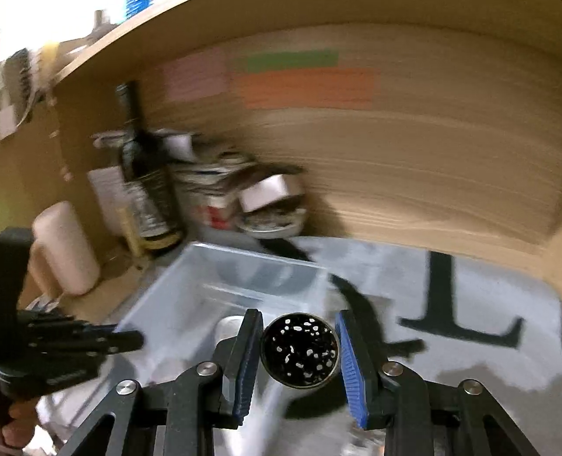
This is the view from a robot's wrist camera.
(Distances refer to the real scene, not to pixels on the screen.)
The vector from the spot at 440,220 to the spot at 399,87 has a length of 20.9 centimetres.
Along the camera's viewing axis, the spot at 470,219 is 33.9 centimetres out.
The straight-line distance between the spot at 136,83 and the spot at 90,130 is 19.2 centimetres.
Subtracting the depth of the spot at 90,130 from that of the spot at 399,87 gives -8.4 centimetres.
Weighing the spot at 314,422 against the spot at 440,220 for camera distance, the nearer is the spot at 314,422.
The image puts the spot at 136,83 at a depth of 28.4 centimetres.
